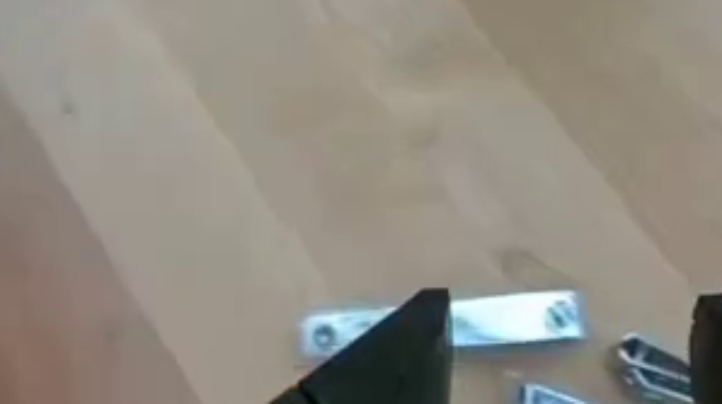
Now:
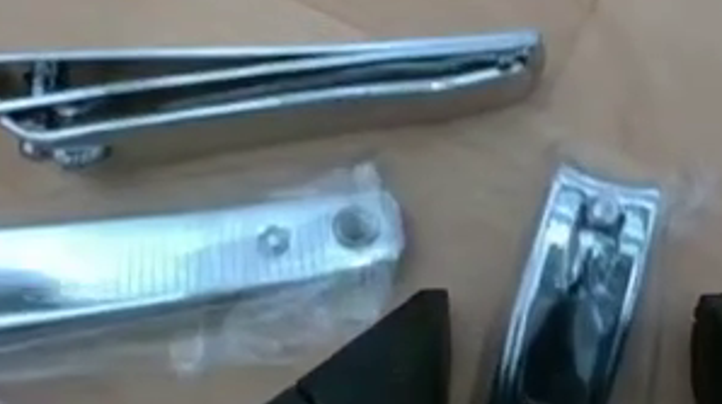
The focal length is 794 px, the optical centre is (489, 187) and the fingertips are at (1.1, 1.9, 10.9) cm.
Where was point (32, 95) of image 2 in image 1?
[639, 358]
